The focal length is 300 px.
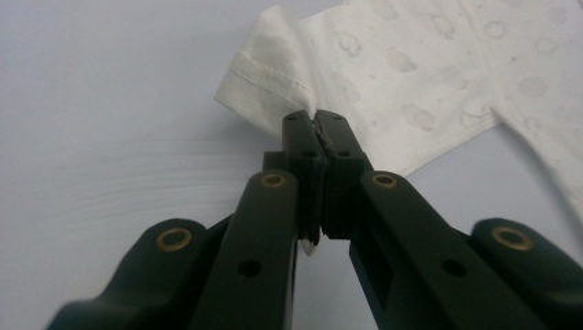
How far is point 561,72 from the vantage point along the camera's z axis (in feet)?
0.637

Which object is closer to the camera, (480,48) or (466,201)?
(466,201)

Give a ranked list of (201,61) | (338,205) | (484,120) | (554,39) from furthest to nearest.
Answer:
1. (554,39)
2. (484,120)
3. (201,61)
4. (338,205)

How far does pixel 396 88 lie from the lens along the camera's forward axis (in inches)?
6.64

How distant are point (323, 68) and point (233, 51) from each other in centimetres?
4.9

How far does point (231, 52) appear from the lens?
0.157 m

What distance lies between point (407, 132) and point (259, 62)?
89 millimetres

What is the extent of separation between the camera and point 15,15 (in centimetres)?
14.2

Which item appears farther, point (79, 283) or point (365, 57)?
point (365, 57)

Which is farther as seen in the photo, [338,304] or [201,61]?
[201,61]

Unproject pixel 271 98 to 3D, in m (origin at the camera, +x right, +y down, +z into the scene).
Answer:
(-0.008, -0.028, 0.123)

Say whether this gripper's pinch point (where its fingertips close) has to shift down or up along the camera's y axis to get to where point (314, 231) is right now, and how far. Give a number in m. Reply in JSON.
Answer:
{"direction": "down", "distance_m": 0.025}

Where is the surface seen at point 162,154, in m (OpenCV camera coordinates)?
(-0.058, -0.005, 0.135)

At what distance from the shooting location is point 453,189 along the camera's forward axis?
156 millimetres

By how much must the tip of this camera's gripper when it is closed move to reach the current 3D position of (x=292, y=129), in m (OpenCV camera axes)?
(-0.004, -0.007, -0.006)

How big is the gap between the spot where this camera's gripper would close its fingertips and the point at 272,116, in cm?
2.6

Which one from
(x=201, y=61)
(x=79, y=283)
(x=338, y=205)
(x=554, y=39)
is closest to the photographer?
(x=338, y=205)

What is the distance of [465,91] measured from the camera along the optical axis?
177 millimetres

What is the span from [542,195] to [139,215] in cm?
20.8

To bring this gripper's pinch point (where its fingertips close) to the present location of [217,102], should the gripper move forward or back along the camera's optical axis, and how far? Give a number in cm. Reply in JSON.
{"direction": "forward", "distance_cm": 3.9}

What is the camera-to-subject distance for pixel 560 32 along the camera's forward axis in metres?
0.204

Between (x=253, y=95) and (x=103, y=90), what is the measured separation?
0.244 ft

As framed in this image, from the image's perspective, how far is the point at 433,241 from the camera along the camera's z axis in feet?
0.198

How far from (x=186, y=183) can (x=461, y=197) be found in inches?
5.44

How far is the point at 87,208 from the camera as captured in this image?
0.124 metres

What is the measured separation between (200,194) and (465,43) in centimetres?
18.6

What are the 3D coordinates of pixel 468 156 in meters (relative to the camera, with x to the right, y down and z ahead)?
(0.098, -0.005, 0.164)
